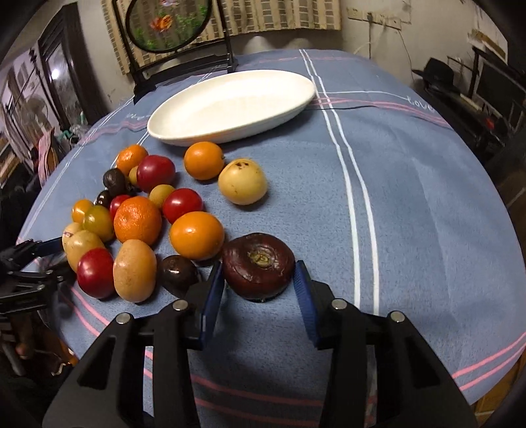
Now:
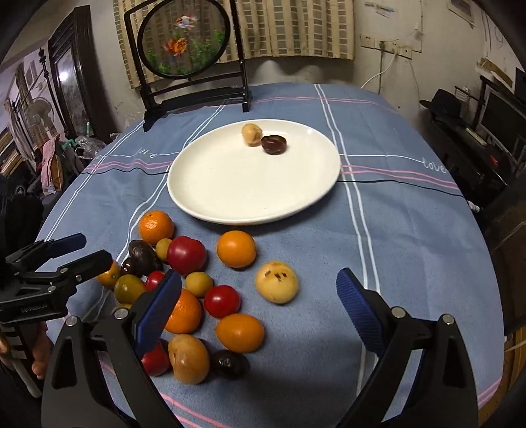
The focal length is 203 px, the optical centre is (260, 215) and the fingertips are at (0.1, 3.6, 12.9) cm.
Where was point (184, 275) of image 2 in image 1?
[149, 190]
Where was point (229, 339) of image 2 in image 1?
[180, 240]
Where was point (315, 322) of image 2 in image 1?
[289, 226]
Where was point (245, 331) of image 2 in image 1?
[198, 228]
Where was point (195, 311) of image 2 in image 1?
[152, 218]
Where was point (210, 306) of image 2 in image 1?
[167, 209]
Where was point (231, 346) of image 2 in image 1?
[183, 250]
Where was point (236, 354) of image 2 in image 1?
[188, 259]
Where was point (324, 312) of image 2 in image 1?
[300, 215]
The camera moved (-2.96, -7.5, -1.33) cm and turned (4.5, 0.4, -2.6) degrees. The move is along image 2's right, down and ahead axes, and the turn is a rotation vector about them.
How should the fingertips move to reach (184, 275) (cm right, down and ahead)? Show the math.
Same point in image 1: (149, 190)
Lens distortion: too large to triangulate
Depth by eye ~ 19.2 cm
Right of the camera ~ -7.8 cm
Down from the camera ~ 6.2 cm
Offset = (right, down, depth) - fingertips = (-7.8, 6.2, 19.2) - (0.1, 3.6, 12.9) = (-7.9, 2.6, 6.3) cm
Between the fingers? no
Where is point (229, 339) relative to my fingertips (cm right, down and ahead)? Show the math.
Same point in image 1: (180, 240)
Lens distortion: too large to triangulate
Depth by eye ~ 13.6 cm
Right of the camera ~ -2.5 cm
Down from the camera ~ 9.7 cm
Offset = (right, down, depth) - fingertips = (-2.5, 9.7, 13.6) - (0.1, 3.6, 12.9) = (-2.6, 6.1, 0.7) cm
Between the fingers? no
